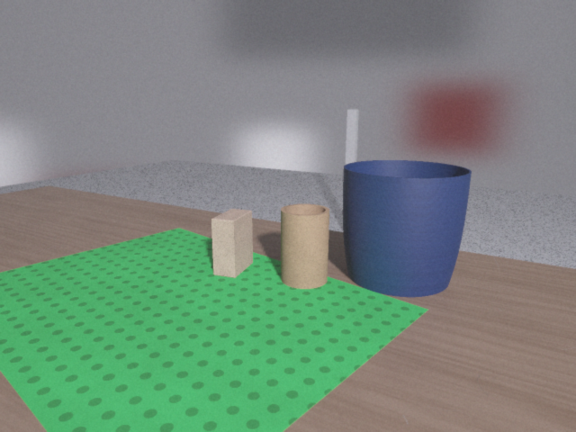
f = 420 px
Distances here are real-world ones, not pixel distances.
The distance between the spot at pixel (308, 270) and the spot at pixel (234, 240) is 82 mm.
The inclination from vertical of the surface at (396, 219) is 2 degrees.
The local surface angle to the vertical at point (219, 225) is 0 degrees.
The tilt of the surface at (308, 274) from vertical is 1 degree.
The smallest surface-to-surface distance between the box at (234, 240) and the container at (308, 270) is 44 mm.
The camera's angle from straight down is 75 degrees.
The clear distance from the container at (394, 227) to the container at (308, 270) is 15 mm.
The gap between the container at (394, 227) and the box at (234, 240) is 100 mm.
